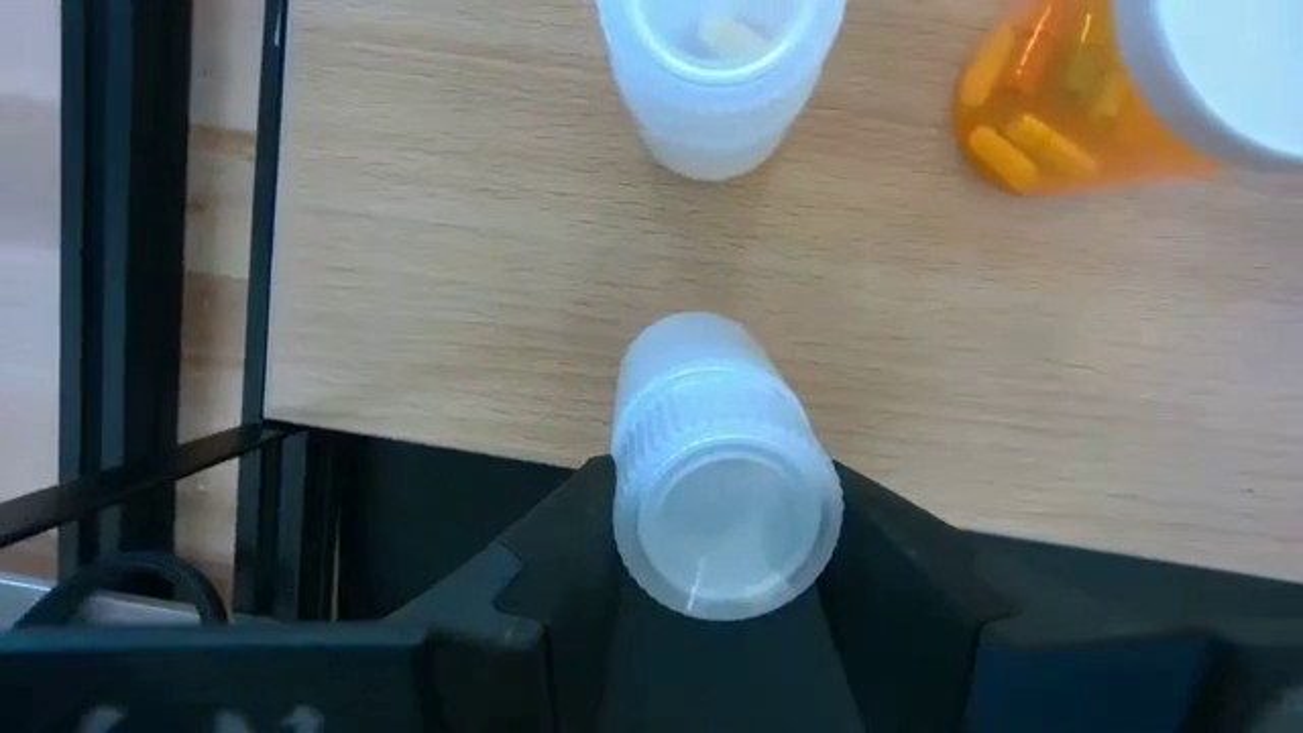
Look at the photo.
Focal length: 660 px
Teleop here, how wide is the white cap at <725, 477> so I can set the jaws? I need it in inches. 1.2 in
what's the real distance the white cap at <725, 477> to the white cylindrical bottle at <717, 60>
I need it in inches. 2.1 in
How far away from the viewer does the white cylindrical bottle at <717, 60> sit? I need it in inches. 3.2 in
